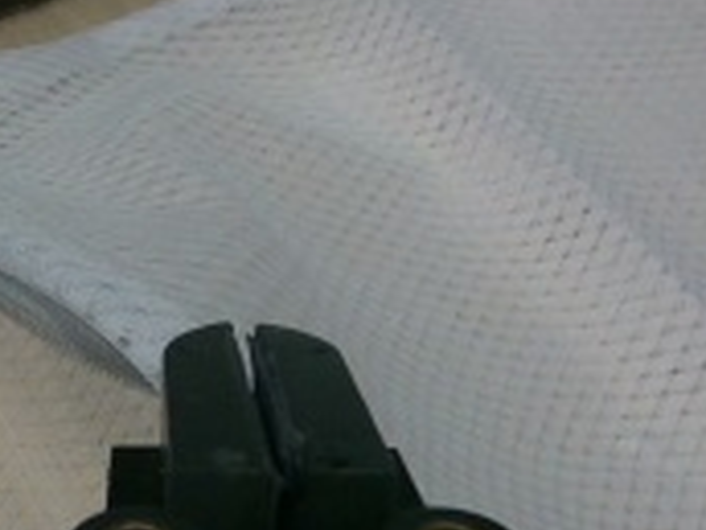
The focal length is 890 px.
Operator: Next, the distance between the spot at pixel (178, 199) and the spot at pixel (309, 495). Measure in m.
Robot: 0.194m
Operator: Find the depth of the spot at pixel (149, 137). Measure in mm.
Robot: 272mm
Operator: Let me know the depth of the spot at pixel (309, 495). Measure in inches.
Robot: 3.1in
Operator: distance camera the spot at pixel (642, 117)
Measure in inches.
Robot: 12.3in
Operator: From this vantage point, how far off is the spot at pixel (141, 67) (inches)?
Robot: 11.3in
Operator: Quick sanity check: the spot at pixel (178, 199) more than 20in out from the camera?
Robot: no
